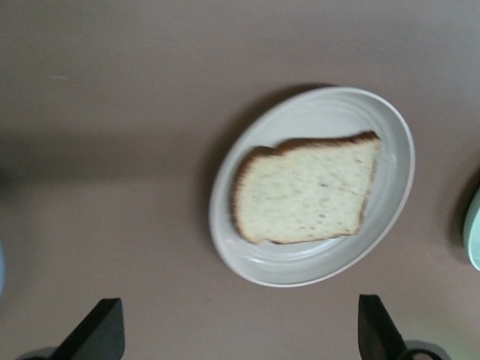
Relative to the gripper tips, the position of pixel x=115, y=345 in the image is lower.
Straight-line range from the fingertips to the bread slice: 19.5 cm.
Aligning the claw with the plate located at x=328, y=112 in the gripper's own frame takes 6.1 cm right and 8.3 cm up.
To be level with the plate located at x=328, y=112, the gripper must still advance 18.3 cm.
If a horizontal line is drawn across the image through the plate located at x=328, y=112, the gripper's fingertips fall below it.
